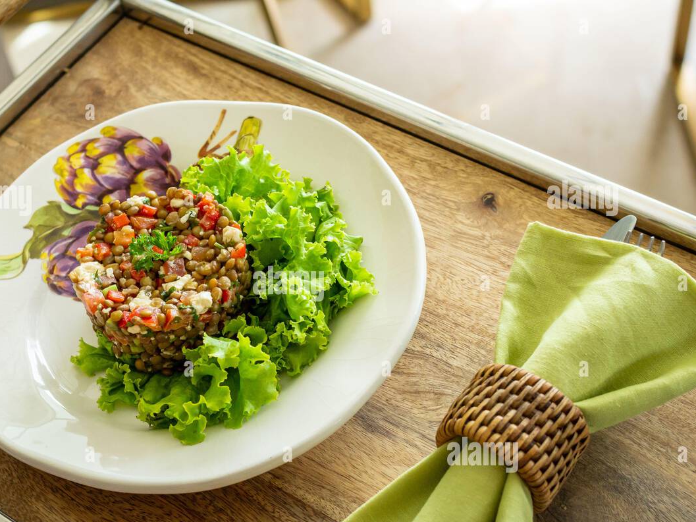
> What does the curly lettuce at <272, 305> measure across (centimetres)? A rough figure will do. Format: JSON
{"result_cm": 12}
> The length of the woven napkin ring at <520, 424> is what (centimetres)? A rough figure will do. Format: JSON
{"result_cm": 6}
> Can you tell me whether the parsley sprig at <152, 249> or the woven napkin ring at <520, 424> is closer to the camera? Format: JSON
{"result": "woven napkin ring"}
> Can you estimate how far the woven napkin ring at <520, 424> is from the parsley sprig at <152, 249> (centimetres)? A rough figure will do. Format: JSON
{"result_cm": 23}
